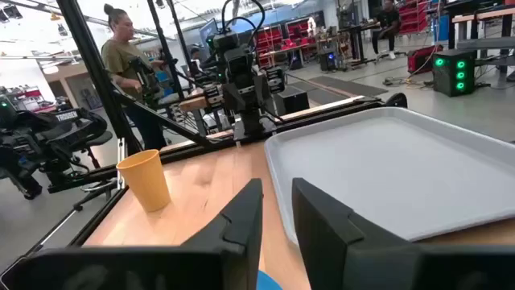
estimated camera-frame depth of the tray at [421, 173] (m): 0.408
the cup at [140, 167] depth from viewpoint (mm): 475
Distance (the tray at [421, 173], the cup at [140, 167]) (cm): 47.5
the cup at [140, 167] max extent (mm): 122
